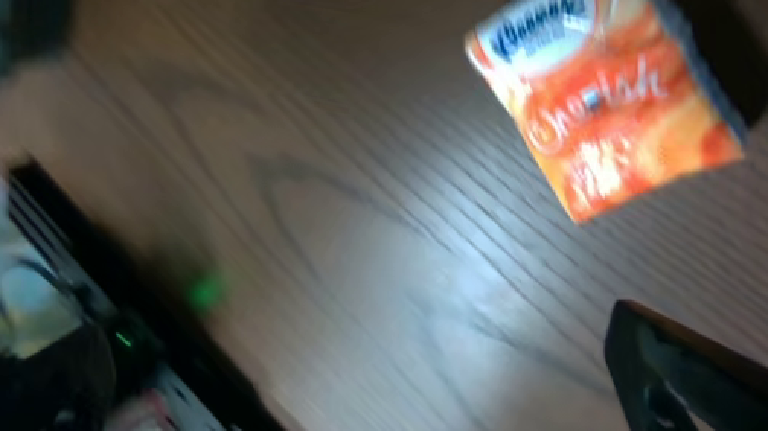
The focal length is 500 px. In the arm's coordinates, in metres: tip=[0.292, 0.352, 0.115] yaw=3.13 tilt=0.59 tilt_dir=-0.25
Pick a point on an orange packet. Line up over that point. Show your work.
Orange packet: pixel (585, 58)
Where the gripper would land: (524, 183)
Offset right in the picture ≈ 0.021 m
Offset up in the picture ≈ 0.051 m
Picture right, in the arm's axes = (cos(yaw), sin(yaw)) = (cos(3.13), sin(3.13)) = (-1.000, 0.012)
Picture up, in the arm's axes = (-sin(yaw), cos(yaw)) = (-0.012, -1.000)
Move = offset right · picture right + offset up · picture up = 0.021 · (-1.000, 0.012) + 0.051 · (-0.012, -1.000) = (-0.022, -0.051) m
Goal = tip + move = (0.292, 0.352) + (-0.022, -0.051) = (0.270, 0.301) m
Length of the move = √((-0.022)² + (-0.051)²) = 0.056 m
Lined up already (within 0.02 m)? 0.056 ≥ 0.02, so no
